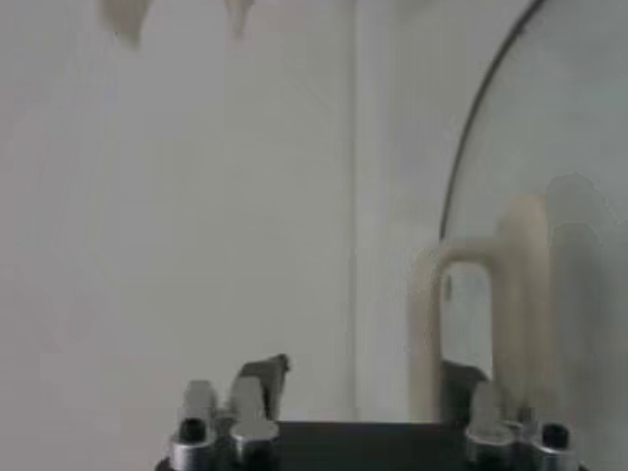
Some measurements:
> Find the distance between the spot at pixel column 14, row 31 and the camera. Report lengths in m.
The depth is 0.549m.
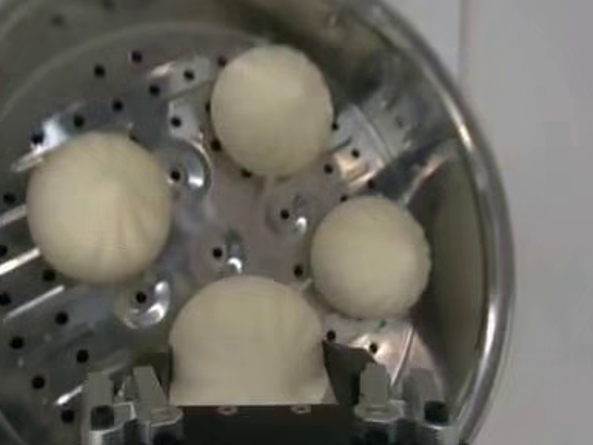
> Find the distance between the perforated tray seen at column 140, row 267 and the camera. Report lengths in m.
The depth is 0.247m.
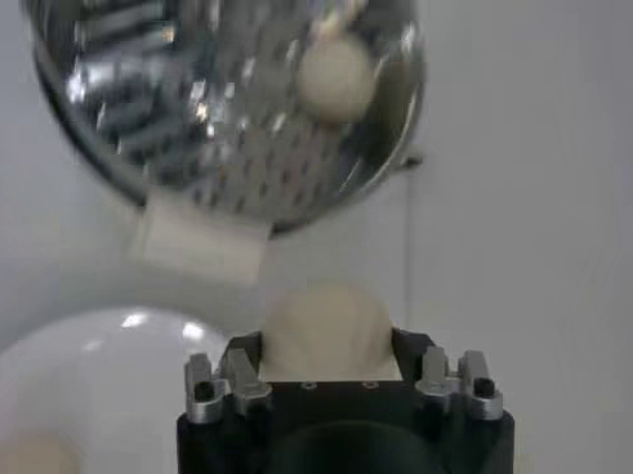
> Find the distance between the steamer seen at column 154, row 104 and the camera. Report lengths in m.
The depth is 0.329m.
